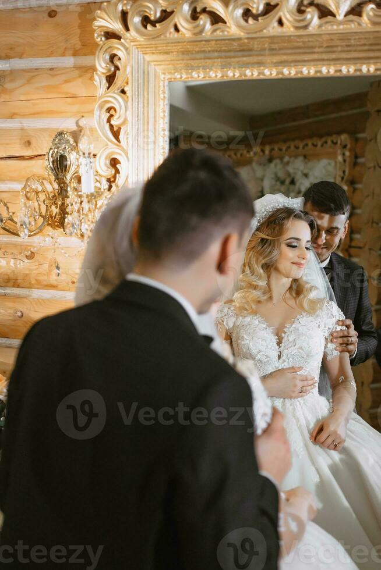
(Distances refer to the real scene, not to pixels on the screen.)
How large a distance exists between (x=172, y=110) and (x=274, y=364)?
3.11 feet

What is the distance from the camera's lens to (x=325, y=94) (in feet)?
5.33

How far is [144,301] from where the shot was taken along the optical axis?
29.5 inches

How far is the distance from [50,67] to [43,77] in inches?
1.9

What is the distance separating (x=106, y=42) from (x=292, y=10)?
649mm

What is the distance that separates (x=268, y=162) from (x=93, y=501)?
1.20 metres

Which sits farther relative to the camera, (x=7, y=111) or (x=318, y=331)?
(x=7, y=111)

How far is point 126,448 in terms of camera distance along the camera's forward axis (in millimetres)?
729

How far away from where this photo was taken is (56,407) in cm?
80

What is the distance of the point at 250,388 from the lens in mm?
739

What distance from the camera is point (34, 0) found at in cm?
197

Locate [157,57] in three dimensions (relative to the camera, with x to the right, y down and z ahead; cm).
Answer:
(-12, -80, 180)

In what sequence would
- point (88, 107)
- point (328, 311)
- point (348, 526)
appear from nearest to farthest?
1. point (348, 526)
2. point (328, 311)
3. point (88, 107)

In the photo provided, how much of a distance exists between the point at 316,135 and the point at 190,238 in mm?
1025

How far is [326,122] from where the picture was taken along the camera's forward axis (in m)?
1.61

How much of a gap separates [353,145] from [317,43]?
0.36 metres

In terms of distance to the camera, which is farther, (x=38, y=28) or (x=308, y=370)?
(x=38, y=28)

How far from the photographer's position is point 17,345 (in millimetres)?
2119

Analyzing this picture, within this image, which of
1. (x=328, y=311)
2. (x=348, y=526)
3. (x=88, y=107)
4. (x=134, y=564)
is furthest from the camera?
(x=88, y=107)

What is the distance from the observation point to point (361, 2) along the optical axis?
5.26ft

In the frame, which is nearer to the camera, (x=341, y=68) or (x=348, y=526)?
(x=348, y=526)

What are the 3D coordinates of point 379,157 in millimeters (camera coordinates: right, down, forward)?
(580, -391, 1574)

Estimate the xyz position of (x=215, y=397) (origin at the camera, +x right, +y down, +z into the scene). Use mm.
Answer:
(33, 149, 678)
